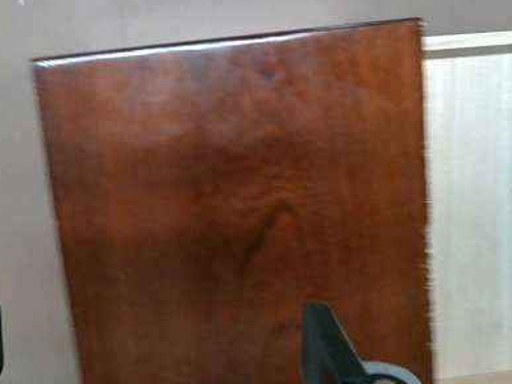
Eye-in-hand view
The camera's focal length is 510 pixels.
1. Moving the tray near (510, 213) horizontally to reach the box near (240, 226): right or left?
Left
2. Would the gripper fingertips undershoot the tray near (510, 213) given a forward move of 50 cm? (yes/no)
No
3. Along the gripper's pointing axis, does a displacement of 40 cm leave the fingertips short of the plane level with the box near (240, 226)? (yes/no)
No
